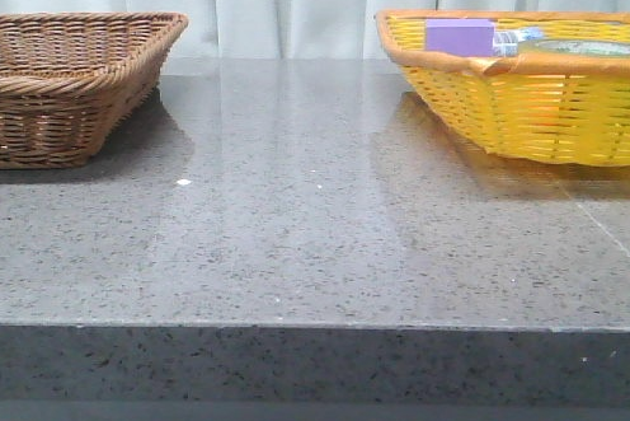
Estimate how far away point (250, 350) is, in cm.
25.5
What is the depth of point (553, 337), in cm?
25.0
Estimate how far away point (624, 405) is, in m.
0.26
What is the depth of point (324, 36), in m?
0.83
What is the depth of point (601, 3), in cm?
81.6
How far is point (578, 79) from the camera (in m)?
0.32
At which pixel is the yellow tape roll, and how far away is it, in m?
(567, 47), 0.573 m
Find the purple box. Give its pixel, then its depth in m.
(462, 36), 0.568 m
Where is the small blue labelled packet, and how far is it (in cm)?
(504, 43), 64.0 cm
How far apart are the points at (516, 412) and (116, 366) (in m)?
0.18
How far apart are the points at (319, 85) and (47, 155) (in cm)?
51.3
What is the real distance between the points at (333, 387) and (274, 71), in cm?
64.9
